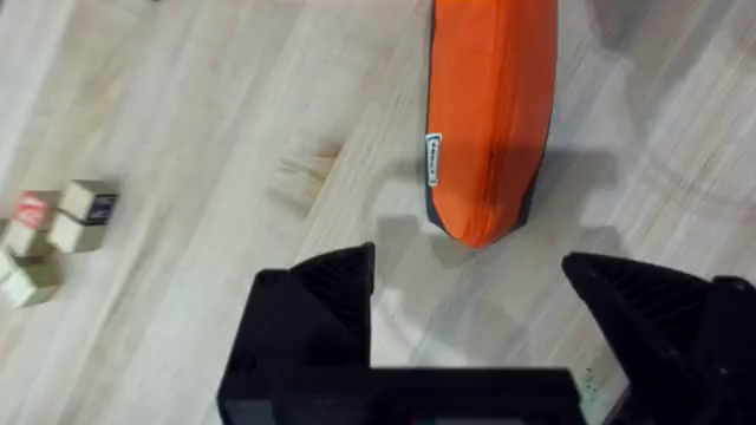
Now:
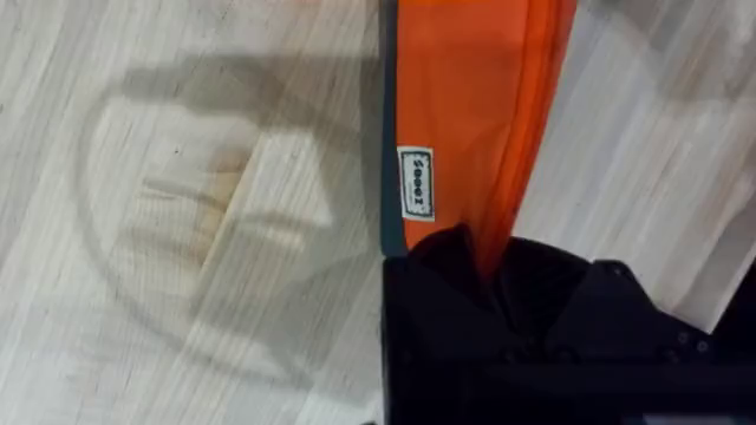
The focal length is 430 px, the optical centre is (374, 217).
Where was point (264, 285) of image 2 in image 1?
[343, 235]
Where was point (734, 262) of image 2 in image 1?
out of view
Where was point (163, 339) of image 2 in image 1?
[280, 262]
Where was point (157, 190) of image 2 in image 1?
[287, 166]
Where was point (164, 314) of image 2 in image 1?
[283, 246]
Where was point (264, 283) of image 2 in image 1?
[343, 234]
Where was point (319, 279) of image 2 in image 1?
[379, 236]
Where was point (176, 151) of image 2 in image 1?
[300, 143]
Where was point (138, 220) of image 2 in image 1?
[276, 184]
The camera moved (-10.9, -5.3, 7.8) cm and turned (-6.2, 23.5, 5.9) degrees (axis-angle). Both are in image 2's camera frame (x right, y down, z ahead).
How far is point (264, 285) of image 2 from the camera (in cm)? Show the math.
Match in image 1: (343, 235)
Lens distortion: small
With the camera's turn undone = (343, 235) rotated by (6.2, -23.5, -5.9) degrees = (149, 201)
Disparity in x = 149 − 264 = -115 px
Pixels from centre = 149 − 374 = -225 px
Depth = (focal length × move right − pixels from centre × move ahead) ÷ disparity = (430 × (-10.9) − (-225) × 7.8) ÷ (-115) = (-4687 − (-1755)) ÷ (-115) = -2932 ÷ (-115) = 25.5 cm
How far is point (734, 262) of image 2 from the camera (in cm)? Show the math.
Match in image 1: out of view, so can't triangulate
Depth by eye ≈ 32.0 cm
